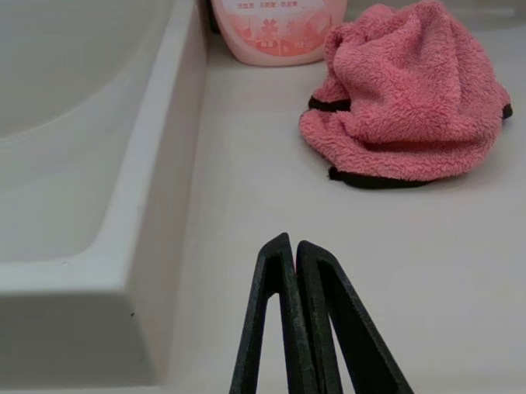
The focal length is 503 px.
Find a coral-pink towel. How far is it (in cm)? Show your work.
Location: (403, 95)
Opposite edges: (316, 153), (484, 49)
Size in the image = √((484 − 316)² + (153 − 49)²) = 198 px
True size ≈ 12.1 cm
Depth = focal length × true size ÷ size in the image = 503 × 12.1 ÷ 198 = 30.7 cm
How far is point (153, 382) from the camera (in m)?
0.21
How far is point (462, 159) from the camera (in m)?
0.29
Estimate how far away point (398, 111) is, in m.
0.28
